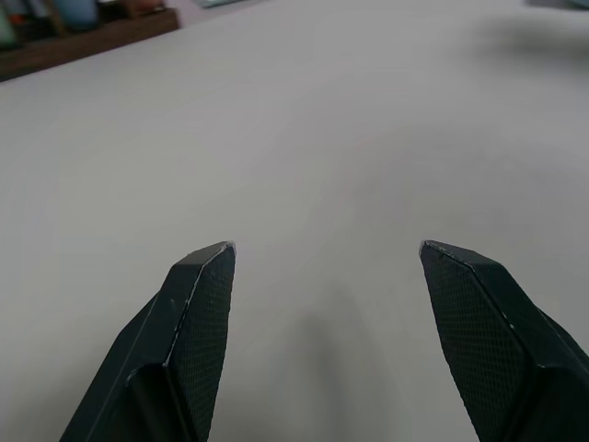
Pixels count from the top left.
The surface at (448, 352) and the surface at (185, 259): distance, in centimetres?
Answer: 6.6 cm
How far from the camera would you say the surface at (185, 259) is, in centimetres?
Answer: 8.5 cm
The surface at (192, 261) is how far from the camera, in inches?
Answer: 3.2 in
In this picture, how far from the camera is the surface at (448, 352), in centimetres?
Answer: 8.5 cm
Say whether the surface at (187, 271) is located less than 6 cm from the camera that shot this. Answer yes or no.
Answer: No
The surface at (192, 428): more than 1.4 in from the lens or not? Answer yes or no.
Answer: Yes
